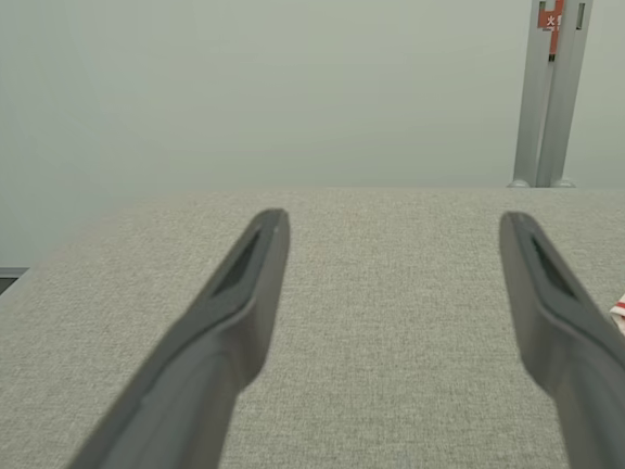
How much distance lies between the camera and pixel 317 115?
2.546 feet

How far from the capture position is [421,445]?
0.815 feet

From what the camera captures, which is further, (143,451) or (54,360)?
(54,360)

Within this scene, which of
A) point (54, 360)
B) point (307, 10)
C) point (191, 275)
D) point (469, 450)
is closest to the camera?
point (469, 450)

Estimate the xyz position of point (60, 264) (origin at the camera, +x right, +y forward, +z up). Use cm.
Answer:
(-19.8, 44.5, -2.3)

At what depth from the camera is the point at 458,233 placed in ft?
1.32

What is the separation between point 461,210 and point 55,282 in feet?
1.06

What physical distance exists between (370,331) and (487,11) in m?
0.54

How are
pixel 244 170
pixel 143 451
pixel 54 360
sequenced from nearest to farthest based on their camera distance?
pixel 143 451, pixel 54 360, pixel 244 170

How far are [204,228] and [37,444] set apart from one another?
20.9cm

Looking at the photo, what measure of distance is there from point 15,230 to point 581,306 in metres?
1.03

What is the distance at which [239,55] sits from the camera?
74.9 centimetres

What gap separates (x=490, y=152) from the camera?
76.8 cm

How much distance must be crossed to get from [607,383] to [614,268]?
0.32 metres

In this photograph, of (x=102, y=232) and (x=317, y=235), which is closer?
(x=317, y=235)

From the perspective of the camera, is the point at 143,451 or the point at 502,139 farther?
the point at 502,139

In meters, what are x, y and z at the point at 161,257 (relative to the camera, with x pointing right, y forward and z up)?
(-0.113, 0.419, -0.017)

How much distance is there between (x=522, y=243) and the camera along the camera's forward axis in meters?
0.09

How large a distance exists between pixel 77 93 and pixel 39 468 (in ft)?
2.19

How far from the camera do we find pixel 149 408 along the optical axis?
6.9 cm

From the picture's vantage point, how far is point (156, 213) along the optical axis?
0.50 meters

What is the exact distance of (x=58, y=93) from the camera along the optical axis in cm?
81.4

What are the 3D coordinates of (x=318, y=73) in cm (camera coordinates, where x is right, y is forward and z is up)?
(0.9, 74.4, 23.1)
